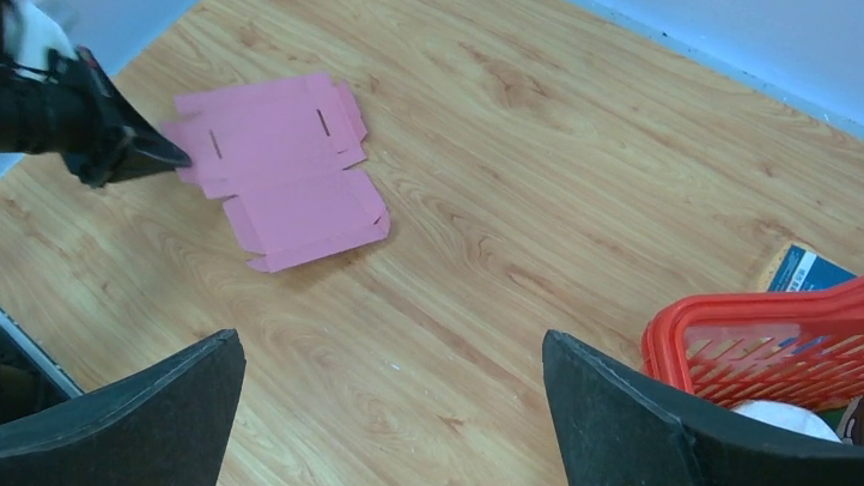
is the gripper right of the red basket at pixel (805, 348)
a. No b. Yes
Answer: a. No
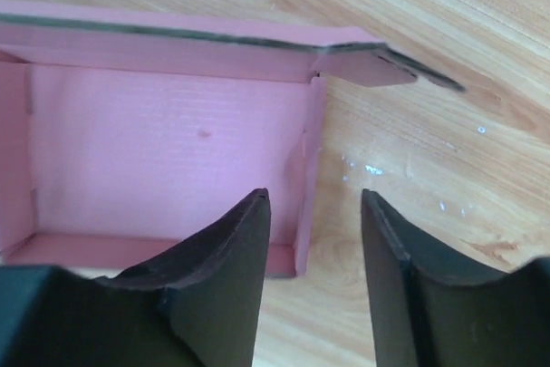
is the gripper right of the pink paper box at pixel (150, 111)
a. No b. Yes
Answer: b. Yes
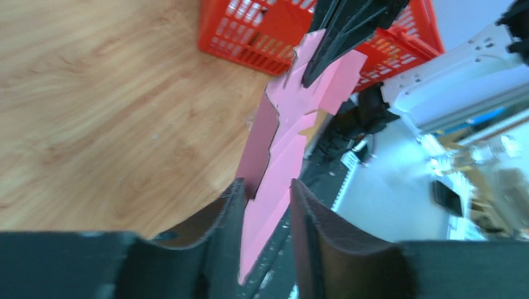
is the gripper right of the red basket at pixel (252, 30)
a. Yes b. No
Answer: a. Yes
